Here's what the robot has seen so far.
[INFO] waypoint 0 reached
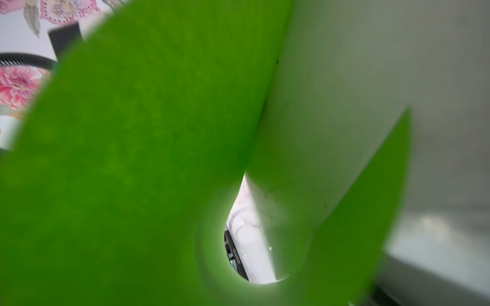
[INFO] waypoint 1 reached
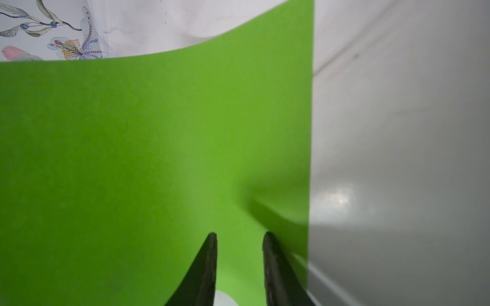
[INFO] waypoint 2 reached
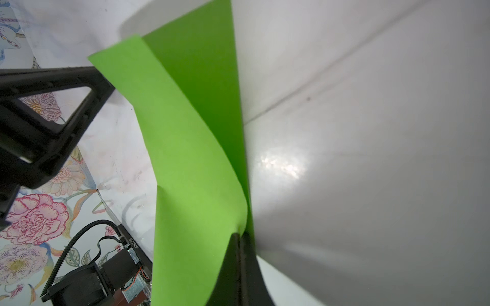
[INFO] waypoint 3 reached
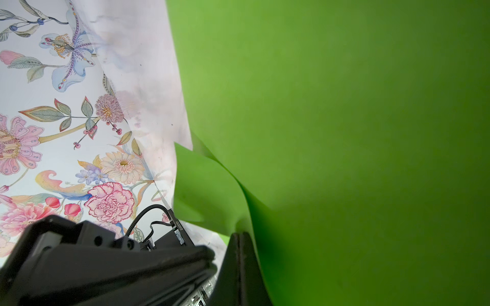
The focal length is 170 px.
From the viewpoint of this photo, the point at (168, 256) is 8.6 centimetres away.
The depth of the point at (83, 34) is 51.2 centimetres.
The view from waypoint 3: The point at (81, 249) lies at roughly 8.7 centimetres from the camera.
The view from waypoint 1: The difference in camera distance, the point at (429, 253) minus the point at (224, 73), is -4.1 centimetres.
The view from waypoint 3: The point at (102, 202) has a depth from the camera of 59.5 centimetres.
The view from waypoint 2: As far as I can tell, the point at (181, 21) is 6.3 centimetres from the camera.
